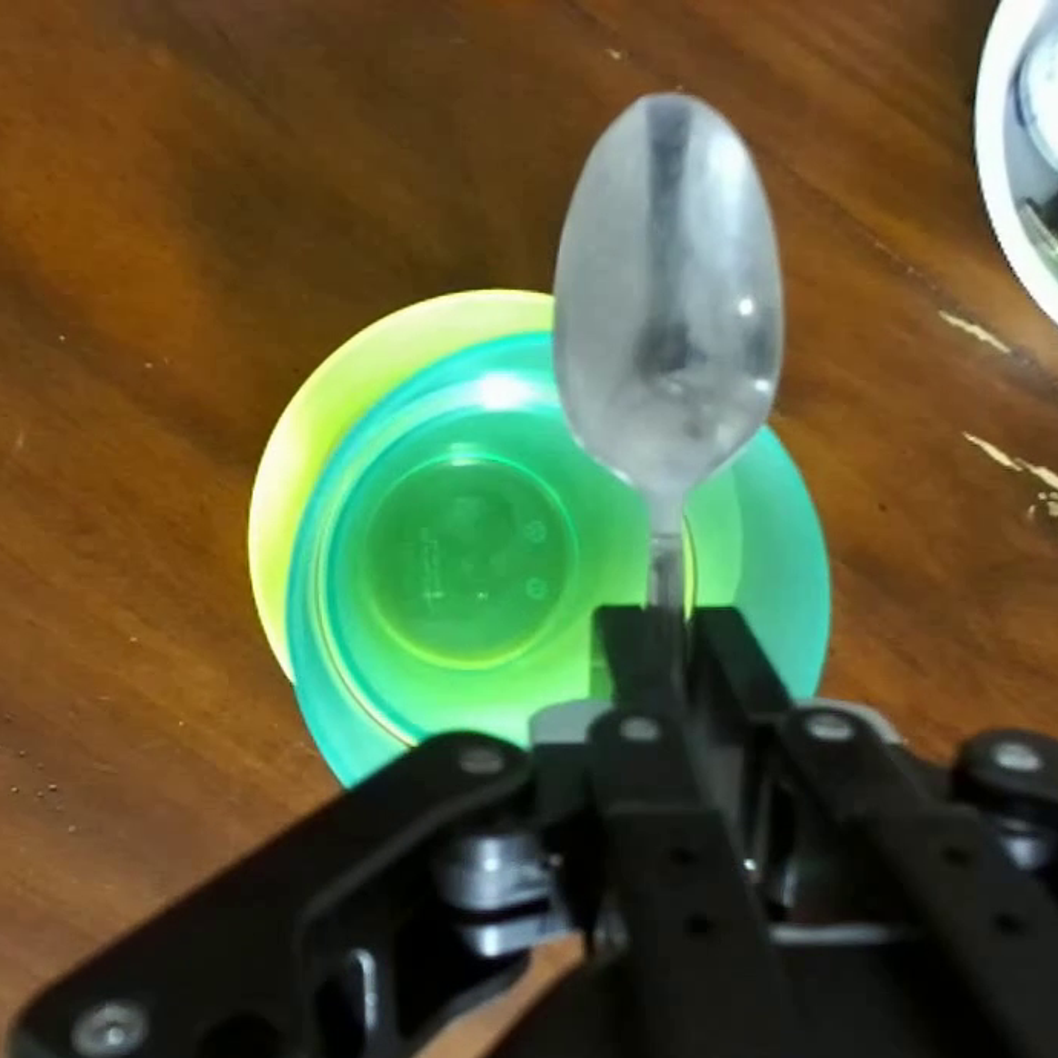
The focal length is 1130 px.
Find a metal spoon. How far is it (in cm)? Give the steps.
Location: (669, 270)
Opposite edges: (554, 353), (781, 353)
Size in the image = 781 − 554 = 227 px
Physical size ≈ 3.5 cm
Distance from the camera = focal length × physical size ÷ size in the image = 1130 × 3.5 ÷ 227 = 17.4 cm
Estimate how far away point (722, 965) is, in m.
0.08
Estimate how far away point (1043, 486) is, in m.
0.33
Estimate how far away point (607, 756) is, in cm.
12.3
